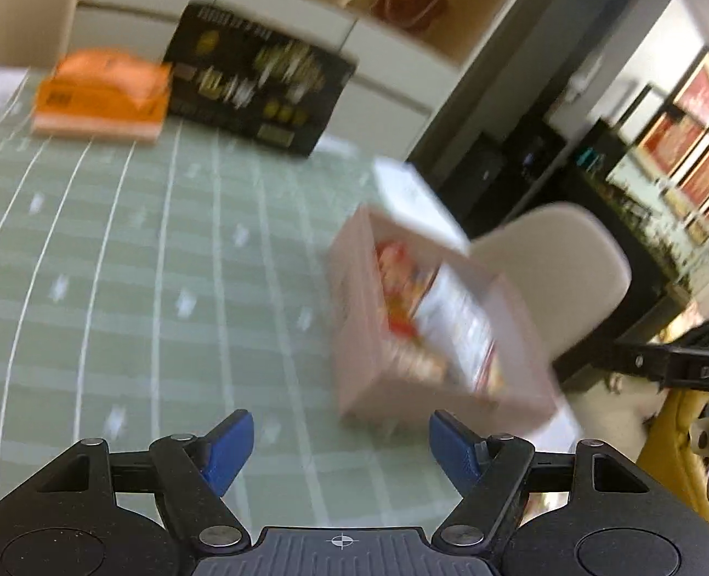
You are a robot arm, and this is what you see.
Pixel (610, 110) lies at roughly 1878 mm from the camera.
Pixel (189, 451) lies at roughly 89 mm from the camera.
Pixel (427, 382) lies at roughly 271 mm from the camera.
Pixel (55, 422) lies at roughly 180 mm from the camera.
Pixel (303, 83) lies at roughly 489 mm from the camera.
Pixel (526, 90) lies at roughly 2710 mm from the camera.
